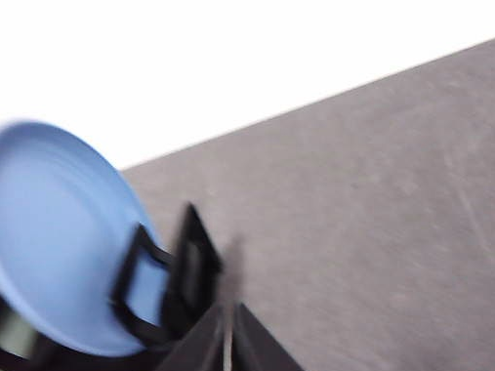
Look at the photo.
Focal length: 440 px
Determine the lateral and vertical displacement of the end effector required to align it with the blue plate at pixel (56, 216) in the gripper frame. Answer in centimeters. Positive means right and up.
[-14.1, -6.3]
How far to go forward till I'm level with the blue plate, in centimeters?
23.6
